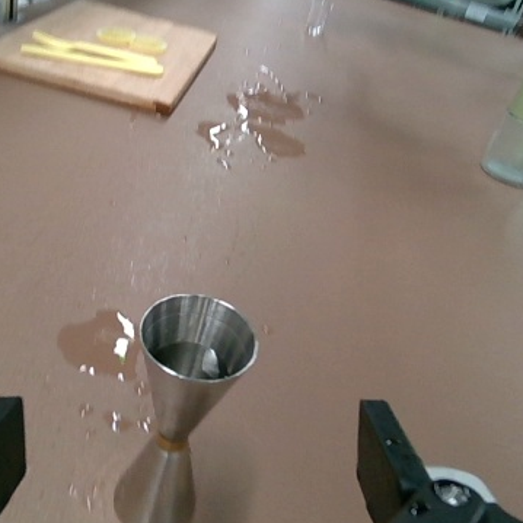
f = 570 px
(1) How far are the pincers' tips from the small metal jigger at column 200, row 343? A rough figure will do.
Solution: roughly 8 cm
